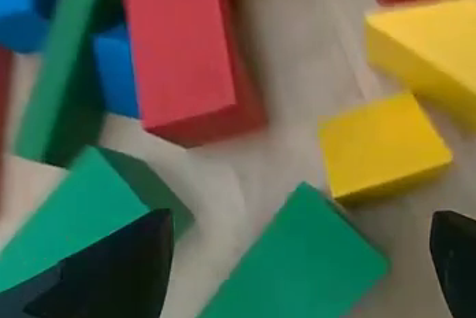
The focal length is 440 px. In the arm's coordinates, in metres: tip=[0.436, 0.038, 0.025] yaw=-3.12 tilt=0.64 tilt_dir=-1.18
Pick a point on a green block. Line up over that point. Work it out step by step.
Green block: pixel (290, 284)
Spot straight below the gripper: (311, 236)
Error right in the picture ≈ -0.006 m
Error up in the picture ≈ -0.012 m
Picture right, in the arm's axes = (cos(yaw), sin(yaw)) = (cos(-3.12), sin(-3.12)) = (-1.000, -0.022)
Picture up, in the arm's axes = (-sin(yaw), cos(yaw)) = (0.022, -1.000)
Move = error right × picture right + error up × picture up = -0.006 × (-1.000, -0.022) + (-0.012) × (0.022, -1.000) = (0.006, 0.012) m
New position = tip + move = (0.436, 0.038) + (0.006, 0.012) = (0.442, 0.050) m
Distance to move = √(0.006² + 0.012²) = 0.013 m
Lined up already (within 0.02 m)? 0.013 < 0.02, so yes
